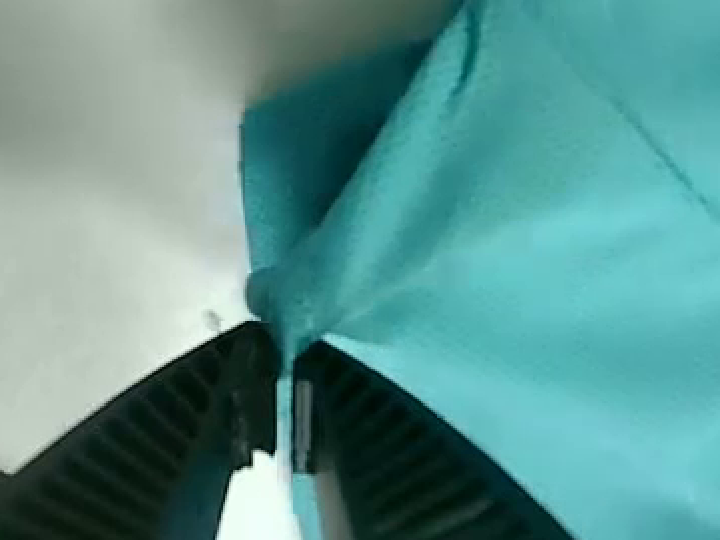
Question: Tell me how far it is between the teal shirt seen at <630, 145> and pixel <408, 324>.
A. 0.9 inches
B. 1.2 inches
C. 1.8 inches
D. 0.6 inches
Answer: C

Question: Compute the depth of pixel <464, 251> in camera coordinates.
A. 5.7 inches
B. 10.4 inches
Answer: A

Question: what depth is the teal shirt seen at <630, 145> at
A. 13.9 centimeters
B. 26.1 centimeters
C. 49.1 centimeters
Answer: A

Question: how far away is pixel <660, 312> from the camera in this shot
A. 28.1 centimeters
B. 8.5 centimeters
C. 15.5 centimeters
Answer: C

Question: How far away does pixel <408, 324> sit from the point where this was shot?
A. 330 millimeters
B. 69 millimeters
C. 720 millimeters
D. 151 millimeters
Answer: D

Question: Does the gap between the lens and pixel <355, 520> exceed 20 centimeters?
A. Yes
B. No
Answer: B

